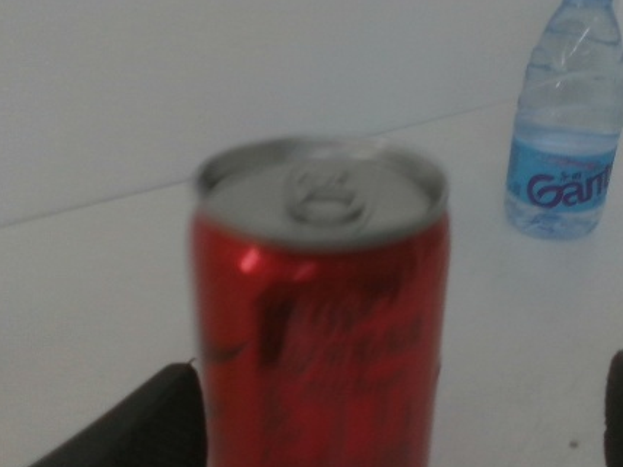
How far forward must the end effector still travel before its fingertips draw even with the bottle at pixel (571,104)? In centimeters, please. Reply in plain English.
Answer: Counting only the direction the gripper points, the bottle at pixel (571,104) is ahead of the jaw tips by 28.3 centimetres.
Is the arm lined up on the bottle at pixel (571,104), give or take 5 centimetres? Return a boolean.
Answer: False
